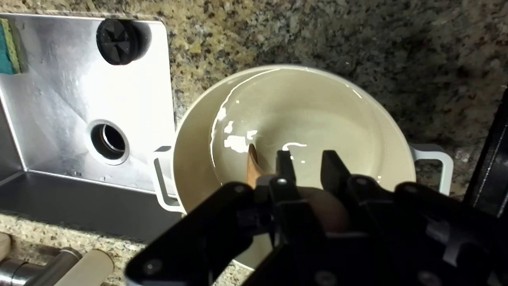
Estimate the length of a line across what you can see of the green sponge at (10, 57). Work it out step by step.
Real span ≈ 9.4 cm
Edge pixels: (10, 28), (10, 74)
Span in the image = 74 − 28 = 46 px
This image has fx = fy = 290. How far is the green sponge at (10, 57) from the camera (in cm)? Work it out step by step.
Distance from the camera = focal length × real span ÷ span in the image = 290 × 9.4 ÷ 46 = 59.3 cm
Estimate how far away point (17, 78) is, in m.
0.66
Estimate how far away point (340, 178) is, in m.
0.14
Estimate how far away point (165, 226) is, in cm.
59.1
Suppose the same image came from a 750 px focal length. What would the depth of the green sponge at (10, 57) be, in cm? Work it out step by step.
Distance from the camera = focal length × real span ÷ span in the image = 750 × 9.4 ÷ 46 = 153.3 cm
